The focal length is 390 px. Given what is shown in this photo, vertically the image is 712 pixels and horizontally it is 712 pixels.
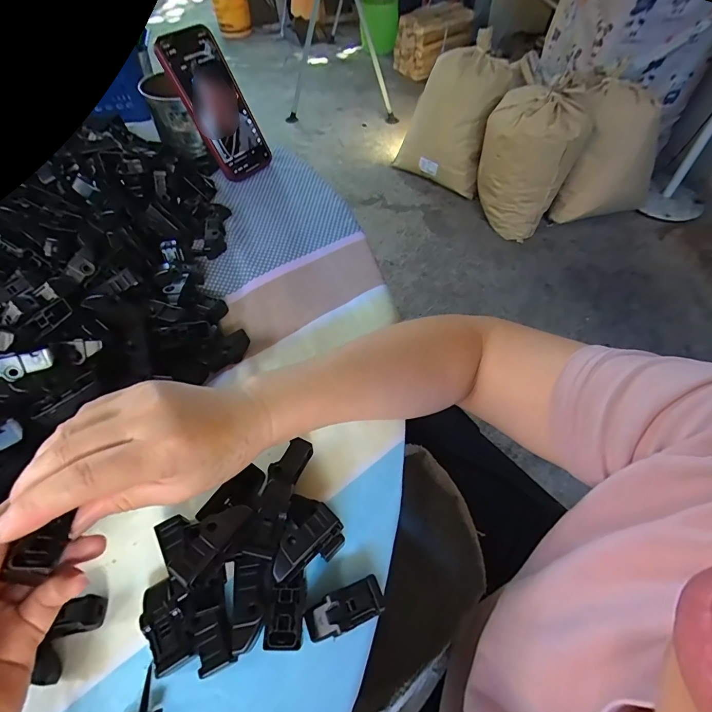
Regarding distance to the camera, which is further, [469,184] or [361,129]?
[361,129]

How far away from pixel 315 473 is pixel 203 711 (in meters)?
0.146

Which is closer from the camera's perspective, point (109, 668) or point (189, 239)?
point (109, 668)

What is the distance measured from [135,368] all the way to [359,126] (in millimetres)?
2498

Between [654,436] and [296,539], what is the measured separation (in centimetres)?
20.9

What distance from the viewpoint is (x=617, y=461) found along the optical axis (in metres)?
0.224

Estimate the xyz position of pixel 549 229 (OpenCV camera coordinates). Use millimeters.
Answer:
(864, -564, 1726)

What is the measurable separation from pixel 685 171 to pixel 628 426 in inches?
90.08

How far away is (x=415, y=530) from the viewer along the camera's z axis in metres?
0.576

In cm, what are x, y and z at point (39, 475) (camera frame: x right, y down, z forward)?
(-14.3, 5.4, 17.5)

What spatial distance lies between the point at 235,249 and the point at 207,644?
0.364m

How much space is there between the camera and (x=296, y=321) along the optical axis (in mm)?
371

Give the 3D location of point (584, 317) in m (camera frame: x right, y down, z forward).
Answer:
(0.867, -0.147, 1.470)

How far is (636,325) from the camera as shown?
1.485 meters

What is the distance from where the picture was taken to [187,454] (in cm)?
19.6

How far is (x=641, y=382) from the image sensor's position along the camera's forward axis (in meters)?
0.229

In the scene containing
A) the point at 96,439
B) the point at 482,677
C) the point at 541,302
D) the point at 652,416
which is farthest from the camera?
the point at 541,302

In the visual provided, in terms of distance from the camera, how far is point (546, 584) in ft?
0.778

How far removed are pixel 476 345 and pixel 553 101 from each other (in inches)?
59.23

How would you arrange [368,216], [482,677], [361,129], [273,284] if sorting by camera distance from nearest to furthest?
[482,677]
[273,284]
[368,216]
[361,129]

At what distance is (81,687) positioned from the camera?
22.3 centimetres

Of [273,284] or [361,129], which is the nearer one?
[273,284]

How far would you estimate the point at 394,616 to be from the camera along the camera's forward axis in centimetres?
48.7
